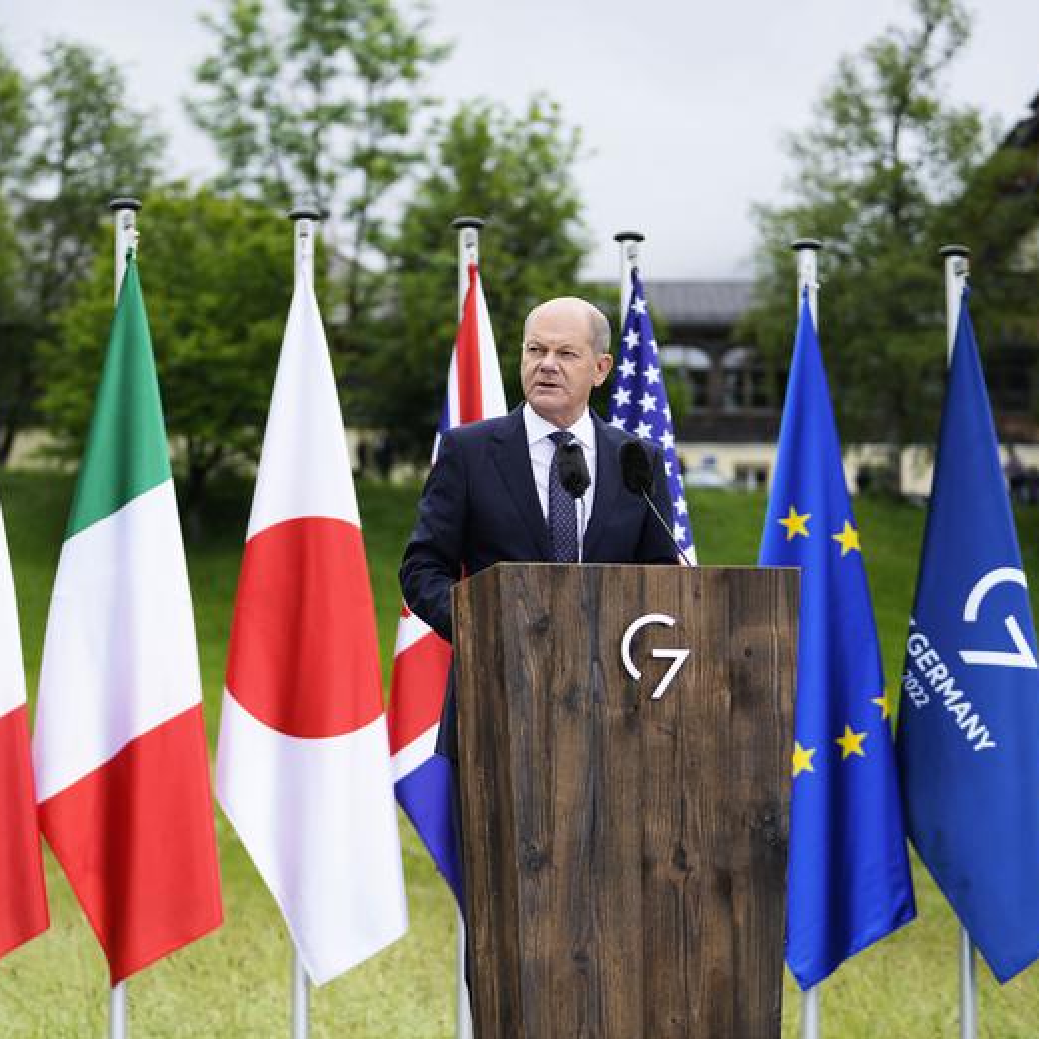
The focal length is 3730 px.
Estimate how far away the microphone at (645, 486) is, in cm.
694.9
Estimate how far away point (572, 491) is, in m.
6.746
